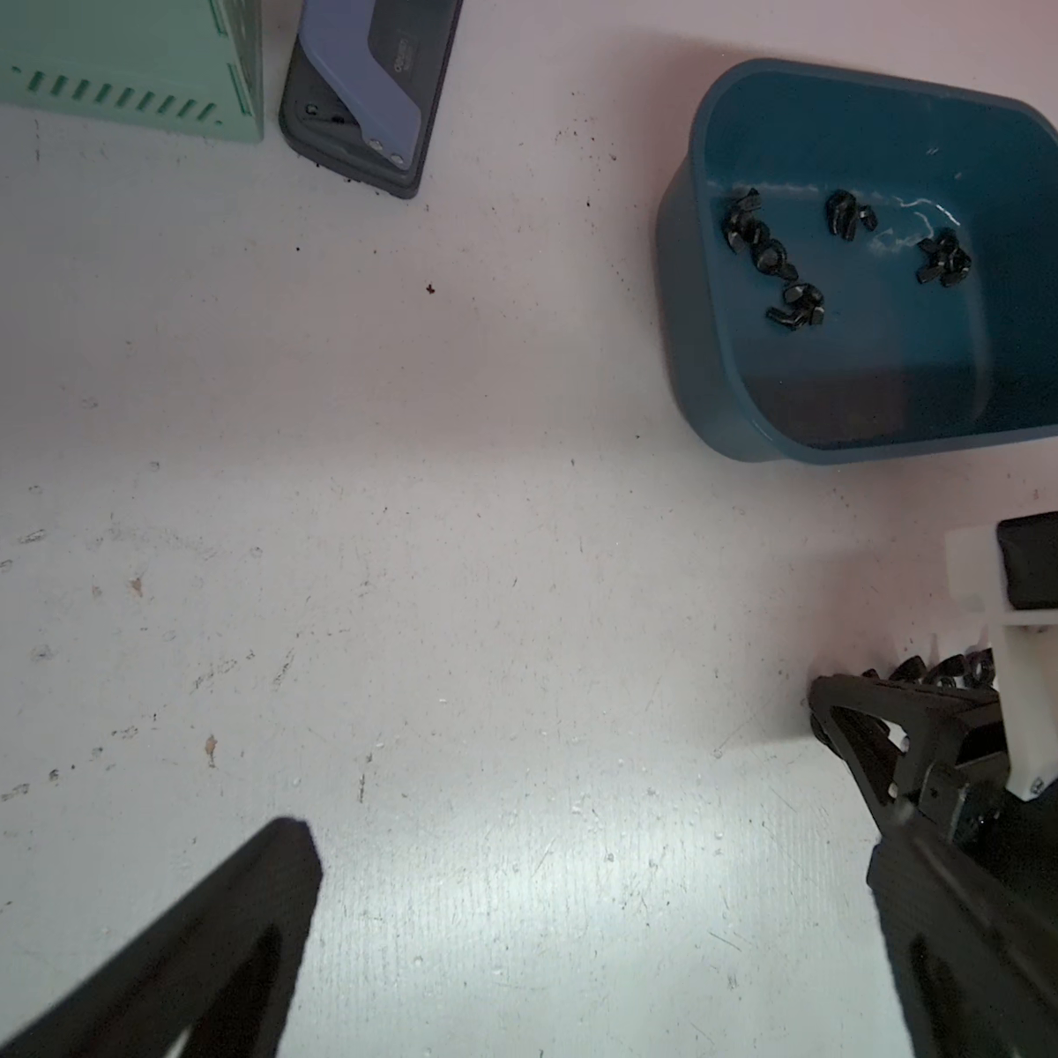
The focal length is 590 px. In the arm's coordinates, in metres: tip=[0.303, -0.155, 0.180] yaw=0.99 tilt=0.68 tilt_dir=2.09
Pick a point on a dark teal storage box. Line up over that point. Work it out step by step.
Dark teal storage box: pixel (928, 368)
Spot straight below the gripper: (455, 696)
Error right in the picture ~ 0.274 m
Error up in the picture ~ 0.168 m
Picture right, in the arm's axes = (cos(yaw), sin(yaw)) = (cos(0.99), sin(0.99)) = (0.549, 0.836)
Picture up, in the arm's axes = (-sin(yaw), cos(yaw)) = (-0.836, 0.549)
Move = error right * picture right + error up * picture up = 0.274 * (0.549, 0.836) + 0.168 * (-0.836, 0.549) = (0.010, 0.321) m
Goal = tip + move = (0.303, -0.155) + (0.010, 0.321) = (0.313, 0.166) m
Distance to move = sqrt(0.010**2 + 0.321**2) = 0.321 m
Lined up already (within 0.02 m)? 0.321 >= 0.02, so no
